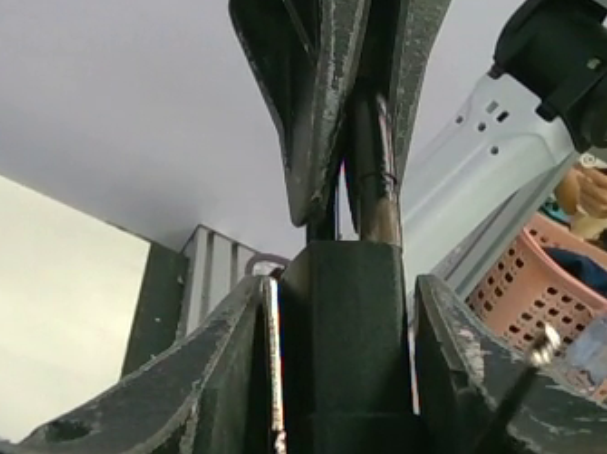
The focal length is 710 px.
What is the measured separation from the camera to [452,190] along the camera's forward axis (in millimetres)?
433

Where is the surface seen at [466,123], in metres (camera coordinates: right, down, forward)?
(0.104, -0.066, 0.444)

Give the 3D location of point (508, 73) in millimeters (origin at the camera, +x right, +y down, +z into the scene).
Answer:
(131, -98, 439)

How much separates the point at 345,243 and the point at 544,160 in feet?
1.114

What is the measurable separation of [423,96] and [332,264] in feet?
2.097

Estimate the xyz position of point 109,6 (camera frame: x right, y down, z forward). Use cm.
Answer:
(-18.2, -20.9, 66.9)

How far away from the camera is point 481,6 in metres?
0.686

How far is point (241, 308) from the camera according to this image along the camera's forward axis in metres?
0.121

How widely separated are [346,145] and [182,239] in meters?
0.668

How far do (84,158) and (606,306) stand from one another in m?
0.599

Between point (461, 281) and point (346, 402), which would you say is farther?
point (461, 281)

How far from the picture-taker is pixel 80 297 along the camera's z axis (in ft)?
1.941

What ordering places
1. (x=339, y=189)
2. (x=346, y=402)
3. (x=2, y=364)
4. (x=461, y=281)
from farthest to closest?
(x=461, y=281) → (x=2, y=364) → (x=339, y=189) → (x=346, y=402)

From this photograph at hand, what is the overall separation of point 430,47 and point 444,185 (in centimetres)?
29.0

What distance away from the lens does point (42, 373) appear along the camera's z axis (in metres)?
0.505

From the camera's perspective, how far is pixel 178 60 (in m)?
0.699

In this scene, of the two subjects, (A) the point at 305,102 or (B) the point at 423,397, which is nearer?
(B) the point at 423,397

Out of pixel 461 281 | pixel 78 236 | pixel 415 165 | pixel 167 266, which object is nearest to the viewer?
pixel 415 165

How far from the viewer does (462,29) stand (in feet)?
2.289

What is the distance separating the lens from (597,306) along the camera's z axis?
80.1 cm

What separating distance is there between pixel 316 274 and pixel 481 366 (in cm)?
3.6

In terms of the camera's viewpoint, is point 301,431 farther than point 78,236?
No

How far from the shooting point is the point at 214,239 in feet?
2.582
